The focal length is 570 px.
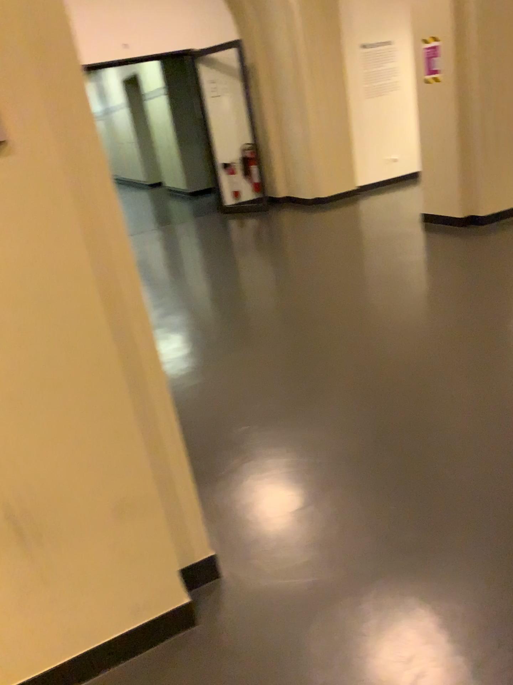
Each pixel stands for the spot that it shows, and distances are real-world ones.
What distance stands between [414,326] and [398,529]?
1.79 m

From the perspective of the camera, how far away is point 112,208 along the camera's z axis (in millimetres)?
1437

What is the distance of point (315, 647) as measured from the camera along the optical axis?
1559 mm

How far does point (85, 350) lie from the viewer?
135 cm

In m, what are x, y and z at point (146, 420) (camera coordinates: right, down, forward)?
(-0.31, 0.24, 1.61)

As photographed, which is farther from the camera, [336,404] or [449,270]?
[449,270]

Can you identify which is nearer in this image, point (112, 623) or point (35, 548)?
point (35, 548)

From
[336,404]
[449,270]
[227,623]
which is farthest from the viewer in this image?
[449,270]

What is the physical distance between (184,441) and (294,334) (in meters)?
1.27

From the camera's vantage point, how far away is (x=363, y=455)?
236 cm

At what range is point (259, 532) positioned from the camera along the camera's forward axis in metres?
2.03

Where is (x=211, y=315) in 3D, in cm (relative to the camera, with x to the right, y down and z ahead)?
(-33, -15, 430)

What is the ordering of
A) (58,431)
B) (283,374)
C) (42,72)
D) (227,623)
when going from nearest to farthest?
(42,72) → (58,431) → (227,623) → (283,374)

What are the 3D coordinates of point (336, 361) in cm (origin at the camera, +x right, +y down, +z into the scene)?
(46, 15, 323)

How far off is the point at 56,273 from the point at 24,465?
0.47m

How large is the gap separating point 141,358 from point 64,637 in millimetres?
780

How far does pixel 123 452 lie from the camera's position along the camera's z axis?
1457 millimetres

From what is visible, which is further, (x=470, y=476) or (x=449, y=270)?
(x=449, y=270)

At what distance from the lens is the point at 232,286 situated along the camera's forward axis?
4.89 metres

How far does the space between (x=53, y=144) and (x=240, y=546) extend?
1.43 m

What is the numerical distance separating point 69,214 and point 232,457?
1527mm

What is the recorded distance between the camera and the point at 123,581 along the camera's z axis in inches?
61.5

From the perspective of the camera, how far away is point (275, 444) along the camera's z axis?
8.36 feet
